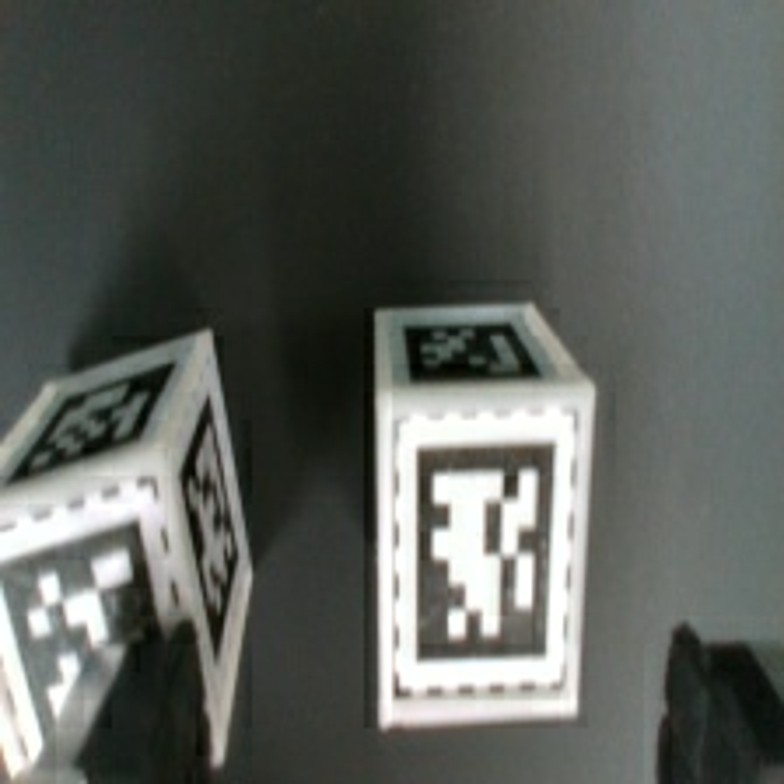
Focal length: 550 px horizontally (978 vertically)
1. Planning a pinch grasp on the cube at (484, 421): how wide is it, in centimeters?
roughly 3.0 centimeters
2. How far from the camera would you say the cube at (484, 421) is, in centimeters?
roughly 7.9 centimeters
